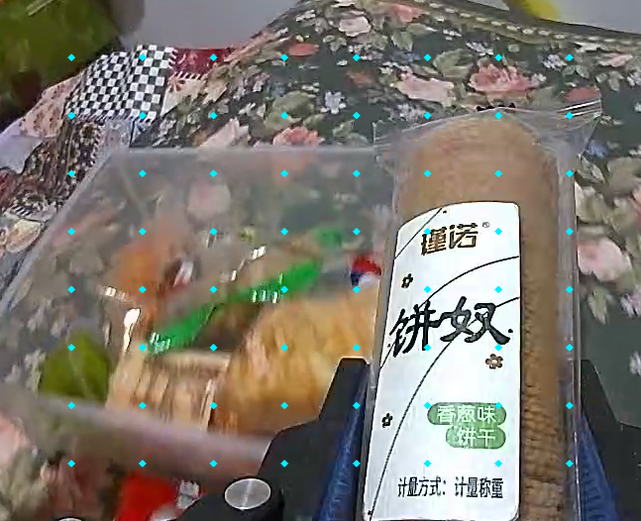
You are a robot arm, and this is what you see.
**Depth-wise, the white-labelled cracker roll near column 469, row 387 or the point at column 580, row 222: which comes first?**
The white-labelled cracker roll near column 469, row 387 is nearer the lens.

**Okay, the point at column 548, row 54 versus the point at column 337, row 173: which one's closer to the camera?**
Should be the point at column 337, row 173.

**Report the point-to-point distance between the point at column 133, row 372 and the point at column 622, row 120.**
Close to 39.6 centimetres.

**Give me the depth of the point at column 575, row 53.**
Its depth is about 53.0 centimetres.

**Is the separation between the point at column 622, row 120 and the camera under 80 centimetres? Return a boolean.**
true

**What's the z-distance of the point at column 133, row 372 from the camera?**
It's about 24.8 centimetres away.

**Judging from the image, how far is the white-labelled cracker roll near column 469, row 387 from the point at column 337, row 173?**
About 21.2 centimetres.

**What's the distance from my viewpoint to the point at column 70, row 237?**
The point at column 70, row 237 sits about 31.1 centimetres away.

